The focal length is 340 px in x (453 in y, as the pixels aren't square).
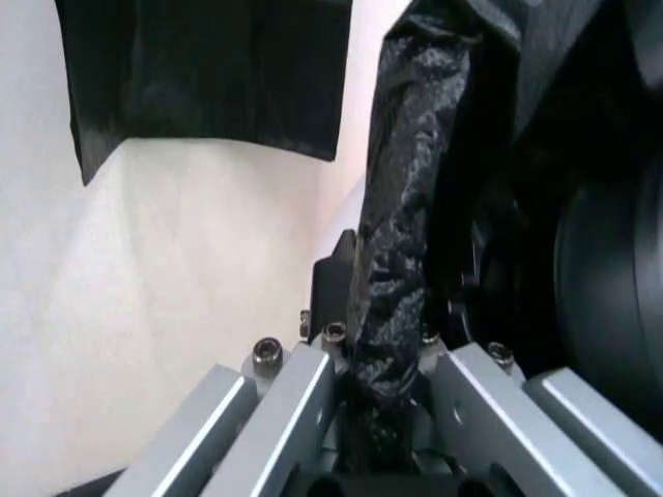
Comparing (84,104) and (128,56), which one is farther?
(128,56)

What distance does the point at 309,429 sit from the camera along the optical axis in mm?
77

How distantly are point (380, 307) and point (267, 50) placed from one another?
0.958 ft

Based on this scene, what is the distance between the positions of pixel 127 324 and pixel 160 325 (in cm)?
3.6

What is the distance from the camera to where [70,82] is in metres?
0.226

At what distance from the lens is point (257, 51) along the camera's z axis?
0.325 meters

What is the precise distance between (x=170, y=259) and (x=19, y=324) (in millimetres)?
156

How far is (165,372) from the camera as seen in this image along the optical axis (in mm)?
454

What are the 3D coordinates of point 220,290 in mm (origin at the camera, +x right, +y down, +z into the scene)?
(-145, 40, 444)

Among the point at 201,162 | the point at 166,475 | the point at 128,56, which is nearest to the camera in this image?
the point at 166,475

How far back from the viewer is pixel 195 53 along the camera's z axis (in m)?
0.321

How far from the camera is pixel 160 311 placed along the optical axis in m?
0.421

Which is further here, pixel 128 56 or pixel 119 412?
pixel 119 412

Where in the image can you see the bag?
(399, 207)

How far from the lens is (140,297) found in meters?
0.404

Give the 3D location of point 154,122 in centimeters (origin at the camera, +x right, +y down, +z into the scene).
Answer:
(-17.9, -9.8, 34.1)

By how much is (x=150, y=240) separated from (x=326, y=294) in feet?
1.089

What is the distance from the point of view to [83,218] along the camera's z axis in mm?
348
